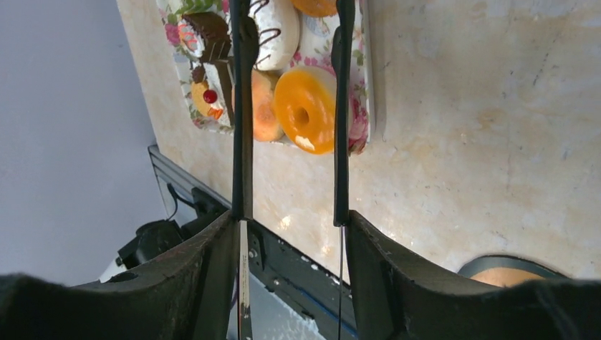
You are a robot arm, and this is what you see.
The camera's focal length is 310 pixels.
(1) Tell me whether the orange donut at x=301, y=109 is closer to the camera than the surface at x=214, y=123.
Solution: yep
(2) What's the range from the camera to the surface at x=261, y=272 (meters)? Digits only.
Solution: 0.473
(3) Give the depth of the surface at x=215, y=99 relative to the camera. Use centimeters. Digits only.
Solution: 30.5
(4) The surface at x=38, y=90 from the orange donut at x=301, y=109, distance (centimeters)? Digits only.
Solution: 54.0
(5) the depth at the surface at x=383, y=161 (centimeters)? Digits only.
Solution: 24.0
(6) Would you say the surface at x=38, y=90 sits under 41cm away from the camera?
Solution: nope
